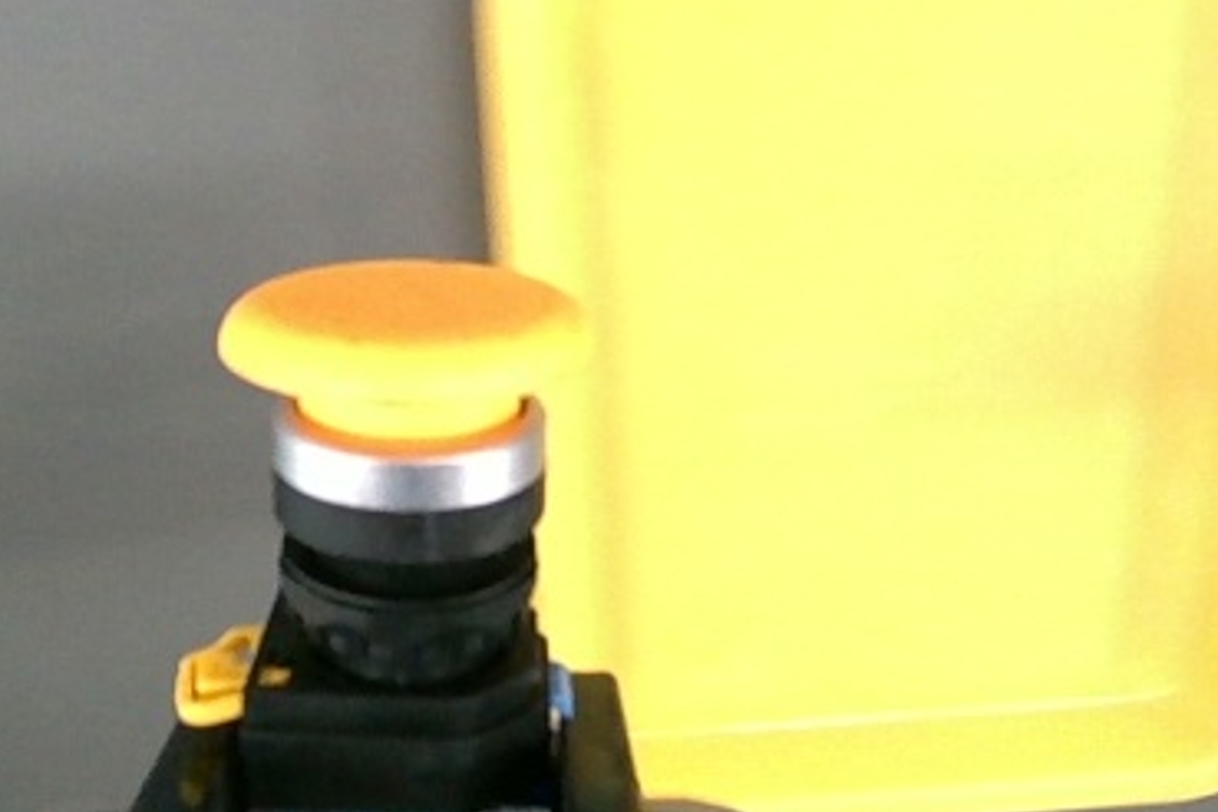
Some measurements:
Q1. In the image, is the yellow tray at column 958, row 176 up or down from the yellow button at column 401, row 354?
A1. up

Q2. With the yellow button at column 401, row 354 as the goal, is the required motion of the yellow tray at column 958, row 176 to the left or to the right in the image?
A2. left

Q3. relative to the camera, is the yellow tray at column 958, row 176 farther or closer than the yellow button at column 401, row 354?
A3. farther

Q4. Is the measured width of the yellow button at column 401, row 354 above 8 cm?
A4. No

